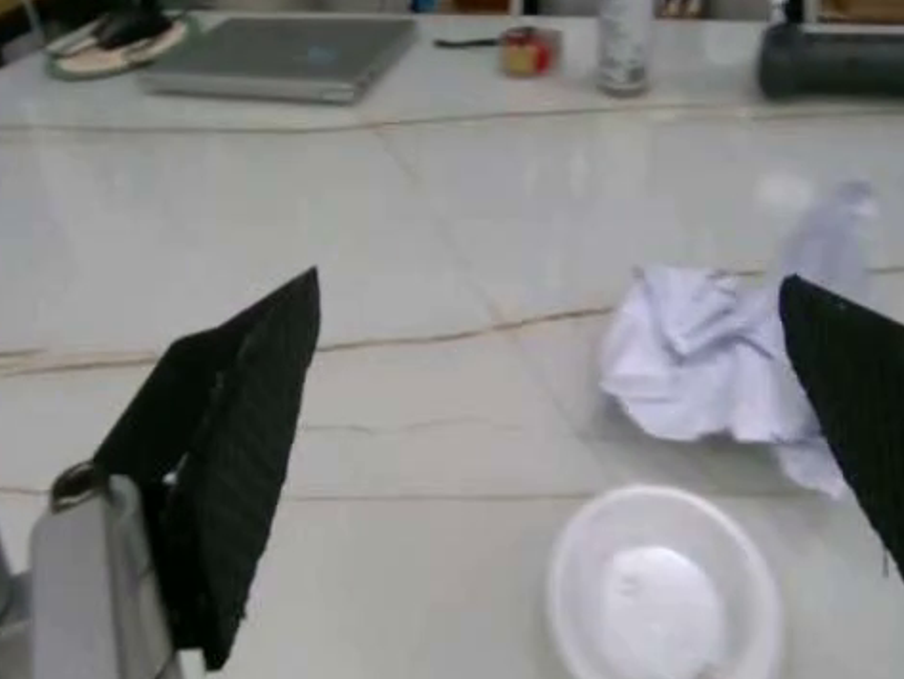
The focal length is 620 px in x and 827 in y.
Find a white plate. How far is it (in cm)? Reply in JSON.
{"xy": [664, 597], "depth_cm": 27.1}
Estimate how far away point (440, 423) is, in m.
0.363
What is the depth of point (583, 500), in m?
0.319
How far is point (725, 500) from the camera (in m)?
0.308
